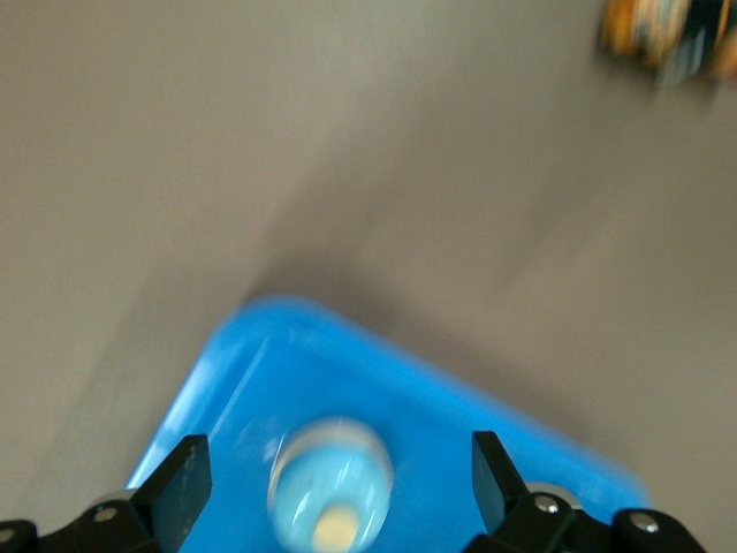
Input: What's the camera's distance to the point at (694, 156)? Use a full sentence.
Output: In camera coordinates, the point at (694, 156) has a depth of 24.5 centimetres.
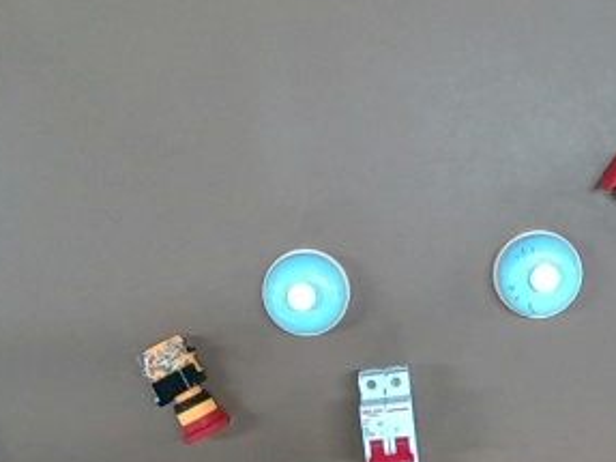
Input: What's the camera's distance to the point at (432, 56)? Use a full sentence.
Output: In camera coordinates, the point at (432, 56) has a depth of 60.9 centimetres.
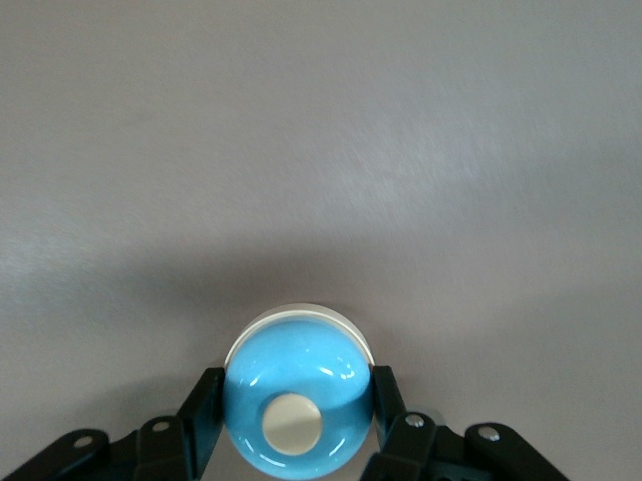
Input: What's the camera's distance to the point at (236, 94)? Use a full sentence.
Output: In camera coordinates, the point at (236, 94) has a depth of 16.0 centimetres.
